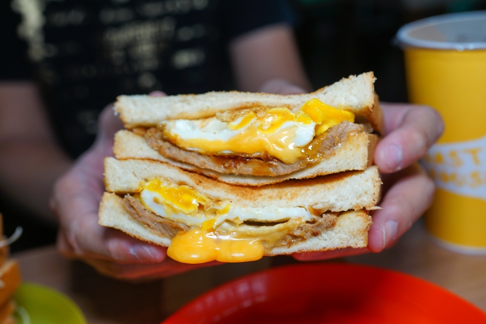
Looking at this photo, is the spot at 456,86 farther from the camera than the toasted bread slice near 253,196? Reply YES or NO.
YES.
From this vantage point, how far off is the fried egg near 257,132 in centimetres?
Approximately 27.6 centimetres.
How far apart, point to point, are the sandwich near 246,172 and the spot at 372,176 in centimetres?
Approximately 5.4 centimetres.
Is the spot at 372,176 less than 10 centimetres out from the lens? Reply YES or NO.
NO.
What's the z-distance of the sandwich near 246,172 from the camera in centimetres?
Approximately 27.9 centimetres.
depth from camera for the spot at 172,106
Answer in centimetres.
Approximately 29.6 centimetres.
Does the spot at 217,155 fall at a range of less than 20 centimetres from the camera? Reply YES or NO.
NO.
